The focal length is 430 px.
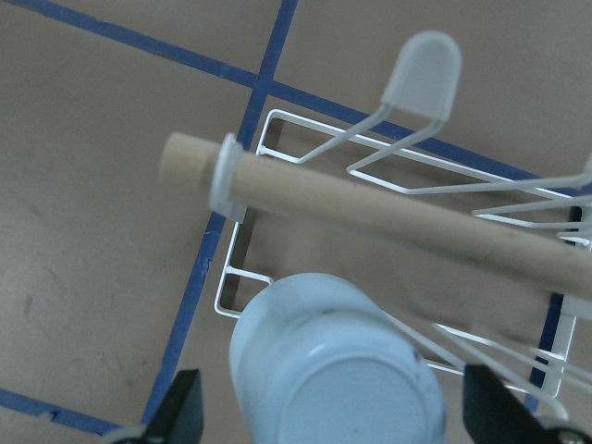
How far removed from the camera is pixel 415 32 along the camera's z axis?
0.29m

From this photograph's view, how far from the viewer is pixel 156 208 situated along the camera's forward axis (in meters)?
0.27

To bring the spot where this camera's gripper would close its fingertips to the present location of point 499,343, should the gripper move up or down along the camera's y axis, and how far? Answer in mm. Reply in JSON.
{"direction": "down", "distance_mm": 23}

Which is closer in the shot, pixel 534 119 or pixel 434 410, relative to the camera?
pixel 434 410

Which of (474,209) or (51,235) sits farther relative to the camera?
(474,209)

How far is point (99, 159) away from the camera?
27.1 centimetres

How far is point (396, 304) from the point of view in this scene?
0.920 feet

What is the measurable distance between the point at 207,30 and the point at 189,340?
199 mm

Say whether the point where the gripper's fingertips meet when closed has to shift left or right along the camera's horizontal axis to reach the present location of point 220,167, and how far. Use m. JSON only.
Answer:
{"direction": "left", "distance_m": 0.030}

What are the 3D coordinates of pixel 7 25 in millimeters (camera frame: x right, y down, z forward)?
(-184, -125, 270)

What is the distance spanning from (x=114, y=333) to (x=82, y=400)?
45 mm

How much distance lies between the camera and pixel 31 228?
0.873 feet

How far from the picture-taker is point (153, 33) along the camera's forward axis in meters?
0.28

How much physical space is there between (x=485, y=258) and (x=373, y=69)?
20.9 cm

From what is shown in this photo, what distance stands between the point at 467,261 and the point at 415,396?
42 millimetres

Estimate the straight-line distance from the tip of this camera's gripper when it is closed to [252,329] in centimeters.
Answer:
3.3

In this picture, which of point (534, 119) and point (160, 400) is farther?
point (534, 119)

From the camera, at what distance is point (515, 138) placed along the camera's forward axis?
11.45 inches

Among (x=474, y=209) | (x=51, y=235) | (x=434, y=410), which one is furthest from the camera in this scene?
(x=474, y=209)

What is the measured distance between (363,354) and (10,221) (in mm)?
247

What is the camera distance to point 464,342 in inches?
11.13

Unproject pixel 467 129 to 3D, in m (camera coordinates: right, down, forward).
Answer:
(0.114, -0.062, 0.288)

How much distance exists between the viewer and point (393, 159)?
0.928ft

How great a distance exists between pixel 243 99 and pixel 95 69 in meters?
0.10

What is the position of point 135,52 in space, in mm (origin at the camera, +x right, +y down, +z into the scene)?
(-104, -109, 275)

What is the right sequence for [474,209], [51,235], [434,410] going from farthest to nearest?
[474,209] > [51,235] > [434,410]

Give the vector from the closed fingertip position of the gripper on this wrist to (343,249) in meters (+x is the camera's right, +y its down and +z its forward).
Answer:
(0.018, -0.040, 0.119)
